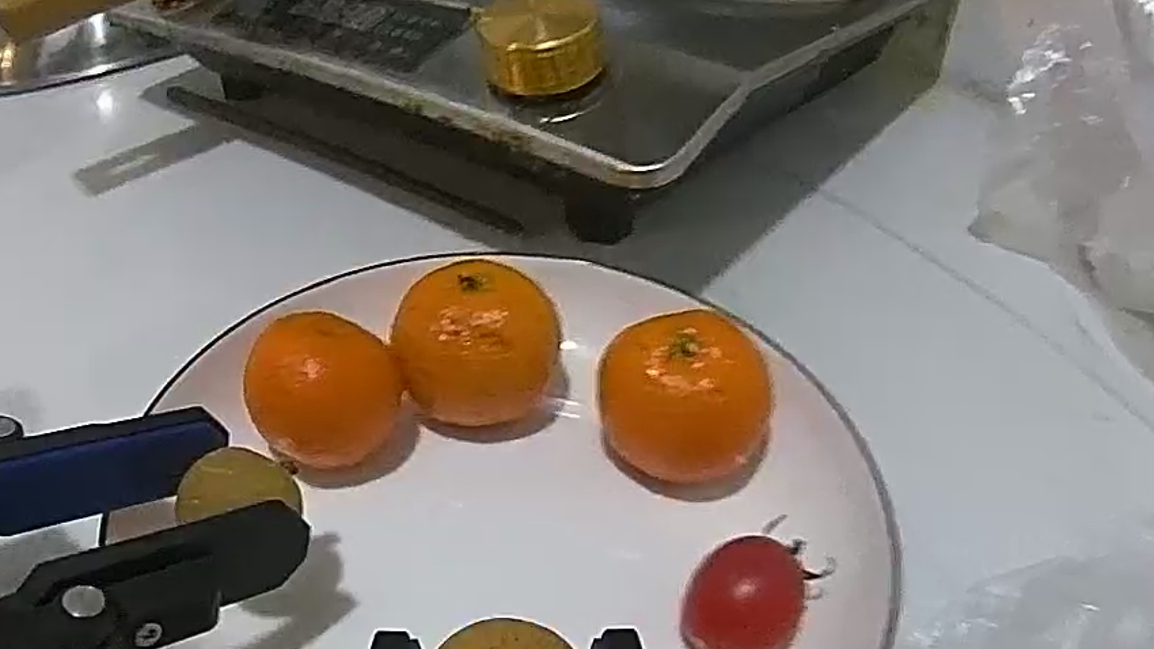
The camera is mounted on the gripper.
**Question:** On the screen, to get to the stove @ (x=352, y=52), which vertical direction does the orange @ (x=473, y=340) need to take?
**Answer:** up

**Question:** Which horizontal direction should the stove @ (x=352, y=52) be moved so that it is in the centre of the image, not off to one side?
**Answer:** right

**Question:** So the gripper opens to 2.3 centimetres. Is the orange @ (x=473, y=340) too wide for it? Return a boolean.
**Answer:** true

